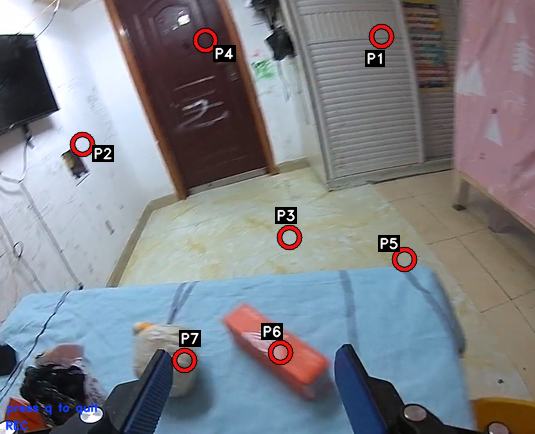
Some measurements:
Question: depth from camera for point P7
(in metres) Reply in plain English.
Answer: The camera is separated from point P7 by 0.19 m.

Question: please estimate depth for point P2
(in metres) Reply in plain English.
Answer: Point P2 lies at roughly 1.74 m from the camera.

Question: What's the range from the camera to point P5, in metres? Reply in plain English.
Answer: Point P5 lies at roughly 1.37 m from the camera.

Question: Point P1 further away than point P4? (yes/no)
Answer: no

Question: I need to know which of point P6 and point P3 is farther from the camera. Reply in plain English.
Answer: Of the pair point P6 and point P3, the one farther out is point P3.

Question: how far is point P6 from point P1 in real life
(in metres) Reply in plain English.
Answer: In the real scene, point P1 and point P6 are separated by 2.11 m, point to point.

